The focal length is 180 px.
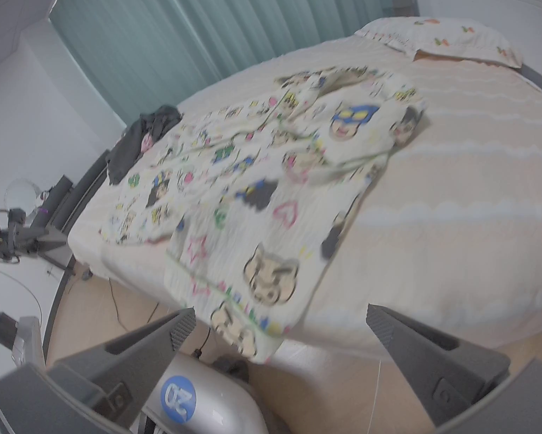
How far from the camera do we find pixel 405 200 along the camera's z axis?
0.403 ft

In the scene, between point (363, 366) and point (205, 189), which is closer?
point (205, 189)

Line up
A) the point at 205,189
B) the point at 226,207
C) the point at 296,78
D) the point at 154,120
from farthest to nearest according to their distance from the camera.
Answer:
the point at 154,120 > the point at 296,78 > the point at 205,189 > the point at 226,207

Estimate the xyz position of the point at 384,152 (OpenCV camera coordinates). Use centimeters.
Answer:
(10.4, -6.0, 14.5)

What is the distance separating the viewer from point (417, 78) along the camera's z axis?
22.2 cm

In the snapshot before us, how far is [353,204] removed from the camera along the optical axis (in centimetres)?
13.0

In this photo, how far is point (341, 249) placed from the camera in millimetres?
122

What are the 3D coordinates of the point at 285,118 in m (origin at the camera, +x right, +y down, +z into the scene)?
(0.022, -0.150, 0.258)

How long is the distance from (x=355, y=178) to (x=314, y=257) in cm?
7.6

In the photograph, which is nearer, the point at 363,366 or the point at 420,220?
the point at 420,220

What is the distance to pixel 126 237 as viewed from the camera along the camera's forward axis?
0.270 metres

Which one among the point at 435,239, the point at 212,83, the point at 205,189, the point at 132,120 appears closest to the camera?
the point at 435,239

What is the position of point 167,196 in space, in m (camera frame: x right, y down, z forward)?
(-0.174, -0.034, 0.281)

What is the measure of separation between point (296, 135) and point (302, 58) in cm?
73.0

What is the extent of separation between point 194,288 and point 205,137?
1.113 ft

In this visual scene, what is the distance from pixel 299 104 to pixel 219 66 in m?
1.701

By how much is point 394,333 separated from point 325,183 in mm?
119

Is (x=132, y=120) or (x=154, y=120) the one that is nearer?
(x=154, y=120)

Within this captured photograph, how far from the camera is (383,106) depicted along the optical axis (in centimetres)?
14.8

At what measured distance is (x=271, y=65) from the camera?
30.76 inches

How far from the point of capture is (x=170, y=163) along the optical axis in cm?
36.7

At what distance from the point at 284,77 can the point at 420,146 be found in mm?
318

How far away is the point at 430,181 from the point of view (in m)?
0.121
